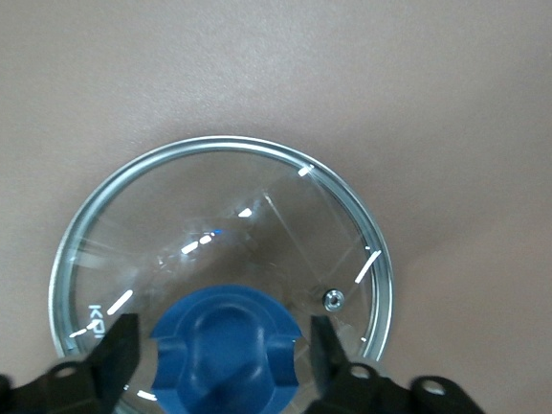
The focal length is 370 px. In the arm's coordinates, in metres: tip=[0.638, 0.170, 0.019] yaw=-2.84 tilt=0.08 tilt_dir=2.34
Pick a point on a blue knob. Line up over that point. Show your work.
Blue knob: pixel (221, 352)
Where the gripper would land: (225, 328)
Error right in the picture ≈ -0.001 m
Error up in the picture ≈ -0.001 m
Picture right, in the arm's axes = (cos(yaw), sin(yaw)) = (cos(-2.84), sin(-2.84)) = (-0.955, -0.297)
Picture up, in the arm's axes = (-sin(yaw), cos(yaw)) = (0.297, -0.955)
Move = error right × picture right + error up × picture up = -0.001 × (-0.955, -0.297) + (-0.001) × (0.297, -0.955) = (0.001, 0.001) m
New position = tip + move = (0.638, 0.170) + (0.001, 0.001) = (0.639, 0.171) m
Distance to move = √(0.001² + 0.001²) = 0.001 m
Lined up before moving (within 0.02 m)? 0.001 < 0.02, so yes
